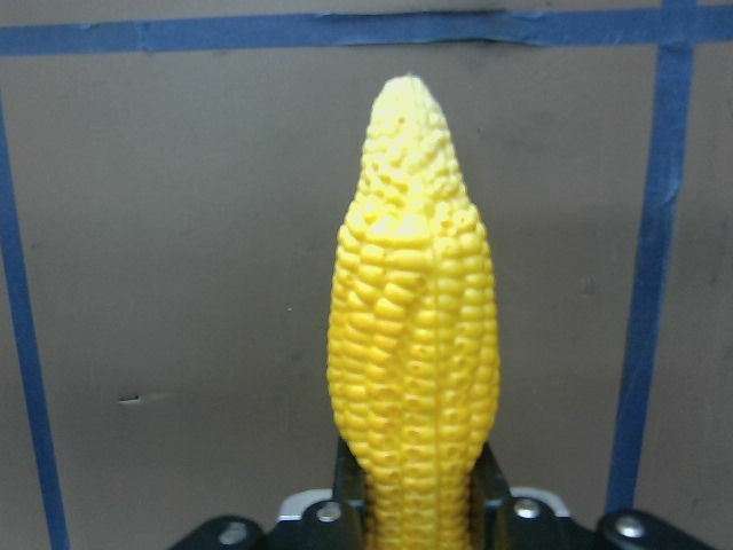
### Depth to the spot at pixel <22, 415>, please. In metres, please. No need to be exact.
Close to 0.23 metres.

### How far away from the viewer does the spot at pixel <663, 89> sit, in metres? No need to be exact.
0.16 metres.

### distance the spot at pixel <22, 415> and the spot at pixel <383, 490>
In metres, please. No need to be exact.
About 0.18 metres.

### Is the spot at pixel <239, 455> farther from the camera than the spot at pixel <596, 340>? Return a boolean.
true

